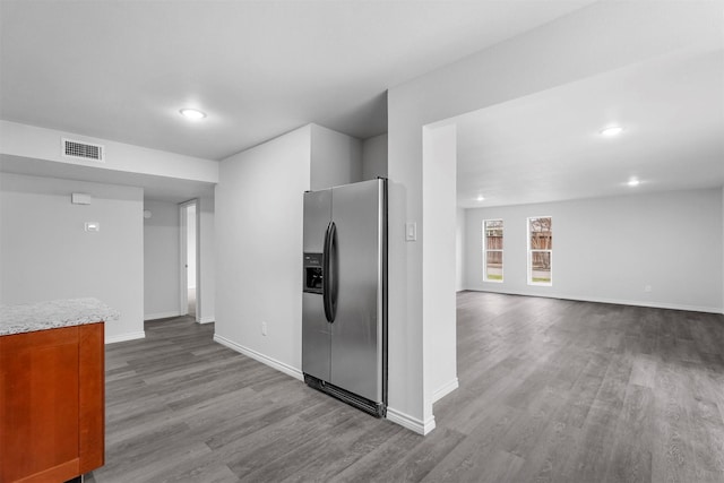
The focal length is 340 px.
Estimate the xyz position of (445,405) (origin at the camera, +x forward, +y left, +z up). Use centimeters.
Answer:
(288, -71, -139)

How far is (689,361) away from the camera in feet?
13.1

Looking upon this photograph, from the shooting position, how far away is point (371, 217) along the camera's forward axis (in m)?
2.72

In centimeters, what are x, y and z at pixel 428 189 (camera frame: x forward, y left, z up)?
(251, -49, 38)

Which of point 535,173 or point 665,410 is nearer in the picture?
point 665,410

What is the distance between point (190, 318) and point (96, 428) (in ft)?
15.4

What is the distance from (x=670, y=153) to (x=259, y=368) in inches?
227

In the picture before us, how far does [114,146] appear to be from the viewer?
3.84 metres

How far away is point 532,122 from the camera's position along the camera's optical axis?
11.1 feet

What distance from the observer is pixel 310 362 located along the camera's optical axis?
10.7ft

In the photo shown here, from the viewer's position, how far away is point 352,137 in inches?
151

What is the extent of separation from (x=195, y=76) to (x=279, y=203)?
1.53 metres

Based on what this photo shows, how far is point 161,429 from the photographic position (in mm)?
2506

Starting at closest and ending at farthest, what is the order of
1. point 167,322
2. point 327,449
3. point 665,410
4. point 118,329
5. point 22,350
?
point 22,350
point 327,449
point 665,410
point 118,329
point 167,322

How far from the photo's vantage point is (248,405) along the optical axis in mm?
2883

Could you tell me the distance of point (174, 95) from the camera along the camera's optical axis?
2748 mm

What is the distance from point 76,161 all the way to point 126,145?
1.70ft

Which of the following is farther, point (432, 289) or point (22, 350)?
point (432, 289)

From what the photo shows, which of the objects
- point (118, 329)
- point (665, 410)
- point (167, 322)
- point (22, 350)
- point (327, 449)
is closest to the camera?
point (22, 350)

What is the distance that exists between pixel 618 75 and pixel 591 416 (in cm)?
248

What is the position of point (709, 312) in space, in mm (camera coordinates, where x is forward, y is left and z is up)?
(6902, -7062, -1447)

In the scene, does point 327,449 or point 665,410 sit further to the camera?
point 665,410

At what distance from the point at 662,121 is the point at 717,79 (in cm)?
89
